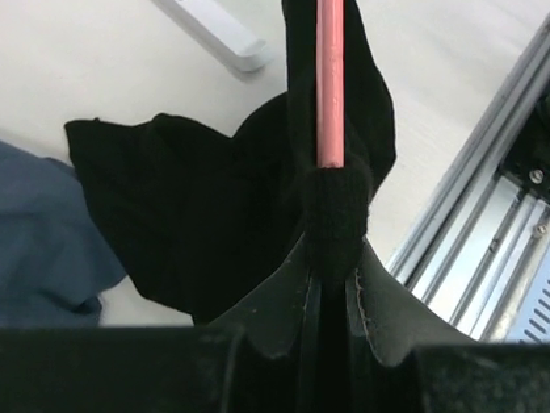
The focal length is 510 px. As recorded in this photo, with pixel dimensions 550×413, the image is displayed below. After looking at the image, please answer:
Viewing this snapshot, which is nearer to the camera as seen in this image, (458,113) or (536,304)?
(536,304)

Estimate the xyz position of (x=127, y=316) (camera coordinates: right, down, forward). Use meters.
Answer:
(-0.105, 0.079, 0.390)

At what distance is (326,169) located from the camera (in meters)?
0.102

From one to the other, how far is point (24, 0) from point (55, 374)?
1.688 ft

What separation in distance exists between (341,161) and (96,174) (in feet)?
1.049

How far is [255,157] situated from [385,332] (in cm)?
32.6

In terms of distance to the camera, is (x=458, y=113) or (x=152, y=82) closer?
(x=152, y=82)

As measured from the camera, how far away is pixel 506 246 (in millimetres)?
457

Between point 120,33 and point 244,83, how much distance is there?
120 millimetres

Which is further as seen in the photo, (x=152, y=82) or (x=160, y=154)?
(x=152, y=82)

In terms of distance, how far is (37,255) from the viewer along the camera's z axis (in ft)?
1.217

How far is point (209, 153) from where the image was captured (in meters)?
0.412

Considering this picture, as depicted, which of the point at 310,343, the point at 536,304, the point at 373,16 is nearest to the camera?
the point at 310,343

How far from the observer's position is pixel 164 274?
36.2 centimetres

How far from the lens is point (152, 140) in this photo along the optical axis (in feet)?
1.298

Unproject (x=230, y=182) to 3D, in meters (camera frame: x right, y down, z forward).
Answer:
(-0.031, -0.018, 0.376)

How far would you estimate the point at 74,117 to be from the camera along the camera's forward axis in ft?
1.430

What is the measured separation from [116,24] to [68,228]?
203mm

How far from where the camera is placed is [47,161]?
37.9 centimetres

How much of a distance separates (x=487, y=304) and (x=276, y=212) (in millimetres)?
209

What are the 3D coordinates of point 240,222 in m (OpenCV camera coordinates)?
(-0.023, 0.011, 0.364)

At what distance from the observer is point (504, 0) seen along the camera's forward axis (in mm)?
571

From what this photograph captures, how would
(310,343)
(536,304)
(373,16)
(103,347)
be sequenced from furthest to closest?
(373,16) > (536,304) > (310,343) > (103,347)
